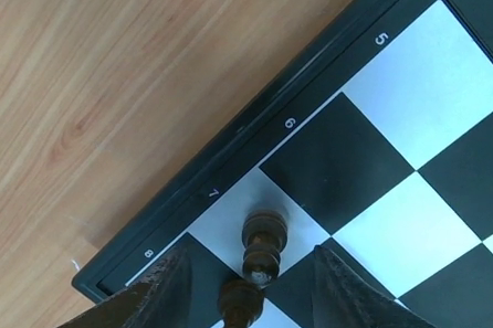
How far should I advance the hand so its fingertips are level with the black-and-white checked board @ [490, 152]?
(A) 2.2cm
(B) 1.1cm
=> (A)
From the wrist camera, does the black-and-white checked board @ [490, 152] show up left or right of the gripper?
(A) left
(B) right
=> (B)
